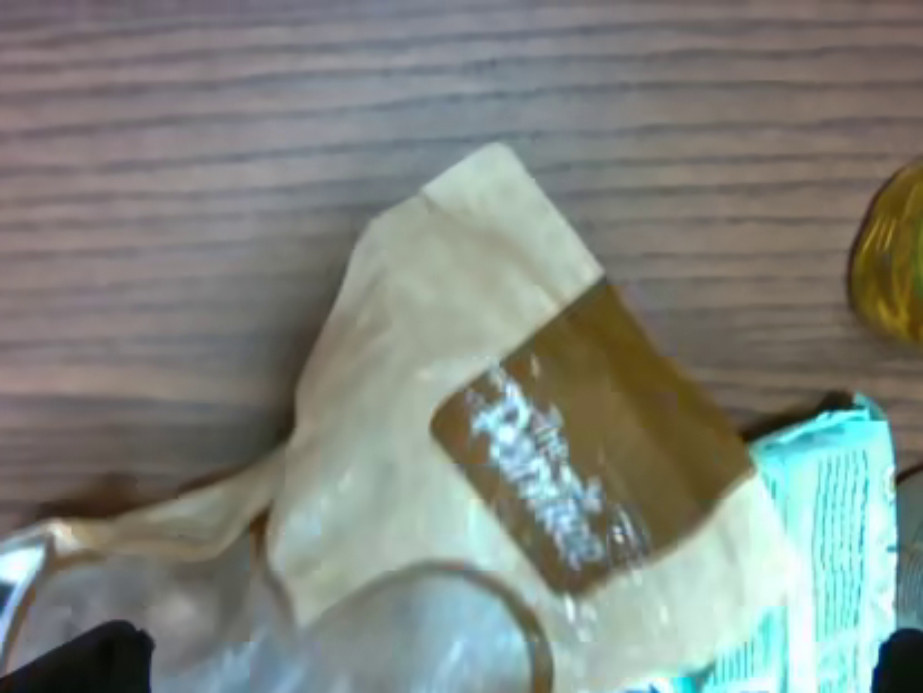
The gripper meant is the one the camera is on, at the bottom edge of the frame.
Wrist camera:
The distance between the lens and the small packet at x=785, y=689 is 0.226 meters.
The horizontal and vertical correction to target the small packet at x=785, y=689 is 0.080 meters to the right and 0.106 meters down.
